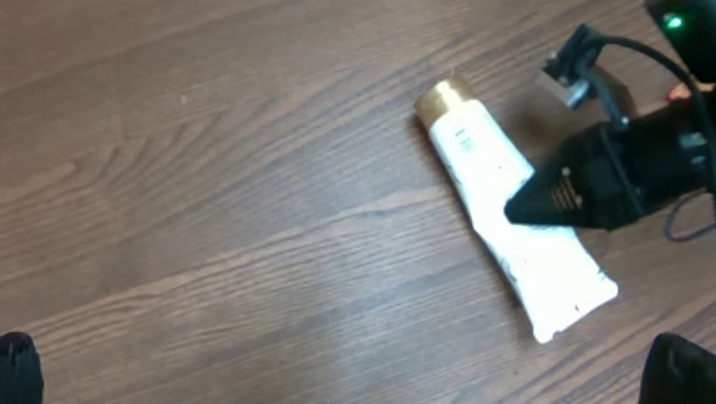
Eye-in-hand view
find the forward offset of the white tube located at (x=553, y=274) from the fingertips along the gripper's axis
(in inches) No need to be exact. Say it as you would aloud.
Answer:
Eleven inches.
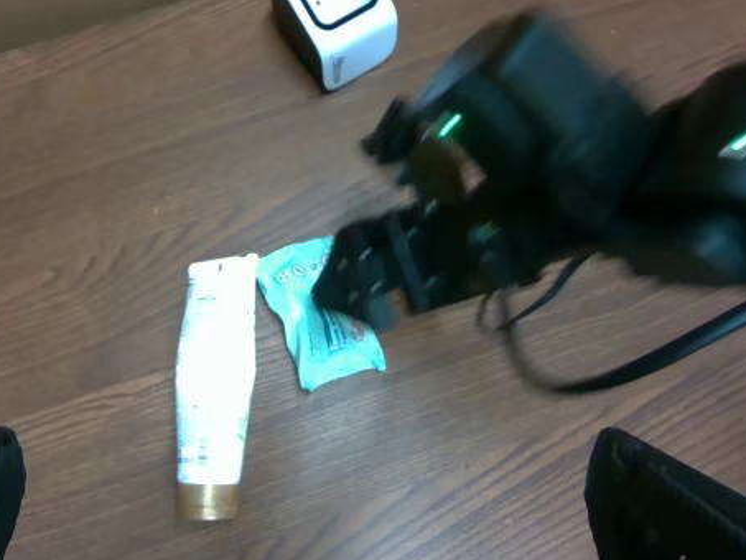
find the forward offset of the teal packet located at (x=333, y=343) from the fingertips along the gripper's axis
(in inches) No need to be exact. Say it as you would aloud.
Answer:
Twelve inches.
